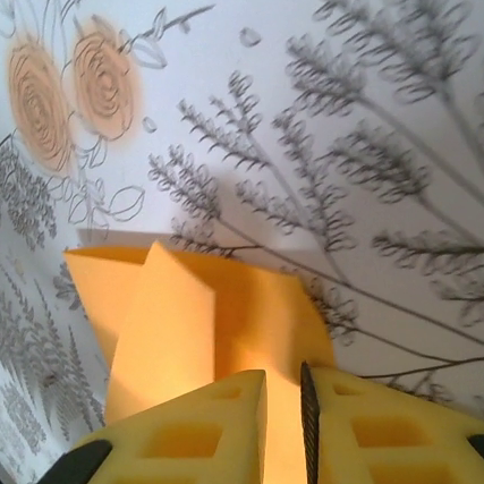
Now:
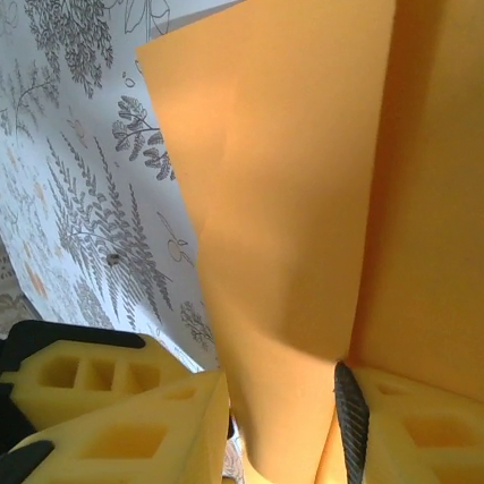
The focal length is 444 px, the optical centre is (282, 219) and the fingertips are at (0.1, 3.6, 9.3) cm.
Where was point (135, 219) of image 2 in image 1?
[73, 353]
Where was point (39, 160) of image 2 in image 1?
out of view
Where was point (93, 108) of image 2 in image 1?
[34, 258]
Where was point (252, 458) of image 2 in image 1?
out of view
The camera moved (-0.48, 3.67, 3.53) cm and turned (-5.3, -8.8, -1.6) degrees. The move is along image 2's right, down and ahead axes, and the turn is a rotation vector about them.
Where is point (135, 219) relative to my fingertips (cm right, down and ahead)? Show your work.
Same point in image 1: (73, 353)
Lens distortion: small
Corrected for the turn = (73, 353) rotated by (5.3, 8.8, 1.6) degrees = (152, 299)
Parallax in y = 299 - 219 = 80 px
Pixels from centre = 299 - 219 = 80 px
Depth = (focal length · move down - pixels from centre · move ahead) / parallax = (444 · 3.67 - 80 · 3.53) / 80 = (1629.48 - 282.4) / 80 = 1347.08 / 80 = 16.8 cm
Right of the camera = (x - centre x) · depth / focal length = (135 - 282) · 16.8 / 444 = -5.6 cm
Down from the camera = (y - centre y) · depth / focal length = (219 - 219) · 16.8 / 444 = 0.0 cm
Offset = (right, down, depth) - fingertips = (-5.6, 0.0, 16.8) - (0.1, 3.6, 9.3) = (-5.7, -3.6, 7.5) cm
Between the fingers? no
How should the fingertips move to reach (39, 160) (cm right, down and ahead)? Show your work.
Same point in image 1: out of view, so can't triangulate
Depth ≈ 25.3 cm
Right of the camera ≈ -14.0 cm
Down from the camera ≈ -3.4 cm
Offset = (right, down, depth) - fingertips = (-14.0, -3.4, 25.3) - (0.1, 3.6, 9.3) = (-14.1, -7.0, 16.0) cm
Between the fingers? no
